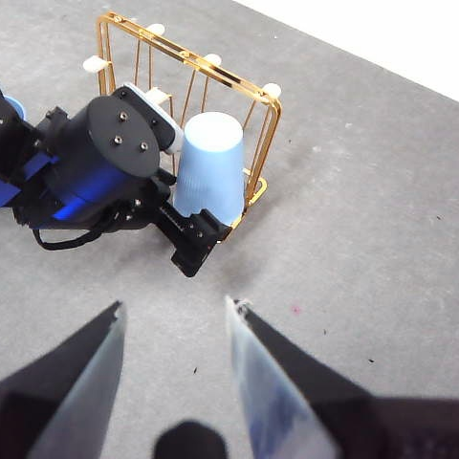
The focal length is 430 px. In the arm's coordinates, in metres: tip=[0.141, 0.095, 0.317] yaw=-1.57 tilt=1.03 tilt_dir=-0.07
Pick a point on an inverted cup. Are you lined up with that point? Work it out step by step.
Inverted cup: pixel (210, 163)
Going straight down, the gripper lands: below the picture
Offset right in the picture ≈ 0.043 m
Offset up in the picture ≈ 0.231 m
Picture right, in the arm's axes = (cos(yaw), sin(yaw)) = (cos(-1.57), sin(-1.57)) = (0.001, -1.000)
Picture up, in the arm's axes = (-sin(yaw), cos(yaw)) = (1.000, 0.001)
Move = offset right × picture right + offset up × picture up = 0.043 × (0.001, -1.000) + 0.231 × (1.000, 0.001) = (0.231, -0.043) m
Goal = tip + move = (0.141, 0.095) + (0.231, -0.043) = (0.372, 0.052) m
Length of the move = √(0.231² + (-0.043)²) = 0.235 m
Lined up (within 0.02 m)? 0.235 ≥ 0.02, so no
